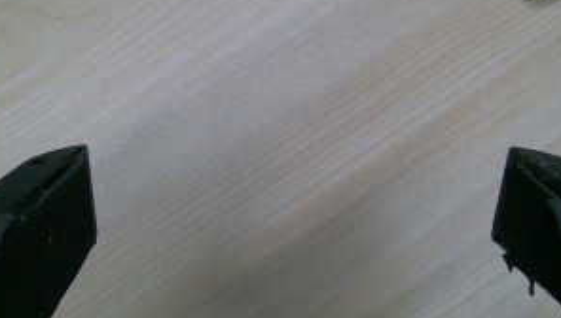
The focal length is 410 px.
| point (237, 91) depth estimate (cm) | 14 |
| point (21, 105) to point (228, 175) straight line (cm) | 8 |
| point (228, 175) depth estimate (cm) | 14 |
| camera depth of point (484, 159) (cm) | 14 |
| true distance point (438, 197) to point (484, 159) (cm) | 2 |
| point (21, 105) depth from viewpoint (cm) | 14 |
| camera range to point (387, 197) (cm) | 14 |
